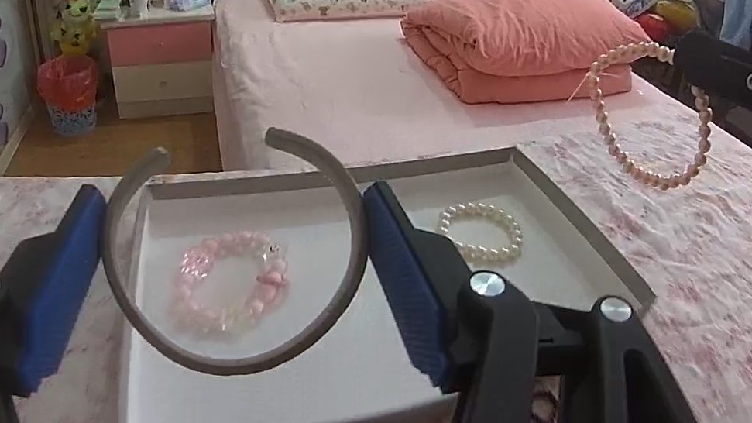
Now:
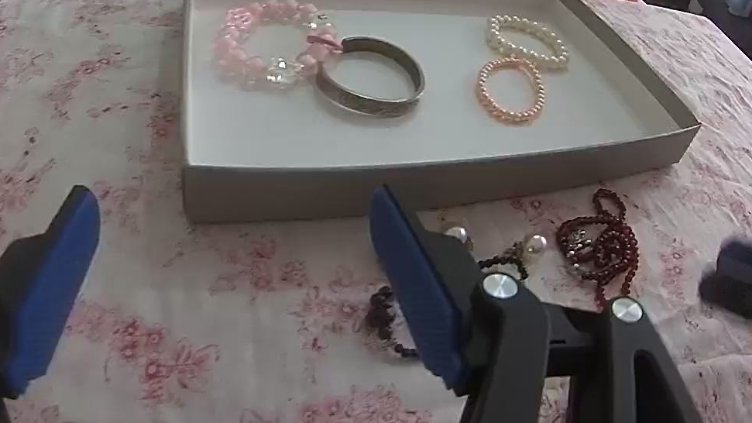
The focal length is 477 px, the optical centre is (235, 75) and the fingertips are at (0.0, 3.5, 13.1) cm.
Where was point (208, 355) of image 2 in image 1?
out of view
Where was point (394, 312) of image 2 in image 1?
out of view
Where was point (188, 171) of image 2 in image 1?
out of view
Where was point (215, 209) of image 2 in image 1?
out of view
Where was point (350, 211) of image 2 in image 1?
out of view
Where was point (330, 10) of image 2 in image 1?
[285, 232]
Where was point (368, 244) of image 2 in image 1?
out of view
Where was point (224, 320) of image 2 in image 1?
out of view
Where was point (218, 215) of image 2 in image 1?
out of view
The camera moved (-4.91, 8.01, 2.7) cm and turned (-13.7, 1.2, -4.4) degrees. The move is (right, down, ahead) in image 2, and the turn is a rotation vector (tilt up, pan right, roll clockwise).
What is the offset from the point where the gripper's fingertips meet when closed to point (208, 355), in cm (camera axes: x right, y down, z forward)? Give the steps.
Same point in image 1: out of view, so can't triangulate
Depth by eye: about 14.5 cm
Right of the camera: about -0.9 cm
Down from the camera: about 9.7 cm
Offset = (right, down, depth) - fingertips = (-0.9, 9.7, 14.5) - (0.0, 3.5, 13.1) = (-0.9, 6.2, 1.4) cm
Is that point where the fingertips would close? no
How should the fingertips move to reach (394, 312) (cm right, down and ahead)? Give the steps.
Same point in image 1: out of view, so can't triangulate
Depth by eye: about 15.7 cm
Right of the camera: about 6.0 cm
Down from the camera: about 9.0 cm
Offset = (right, down, depth) - fingertips = (6.0, 9.0, 15.7) - (0.0, 3.5, 13.1) = (6.0, 5.5, 2.6) cm
Is that point where the fingertips would close? no
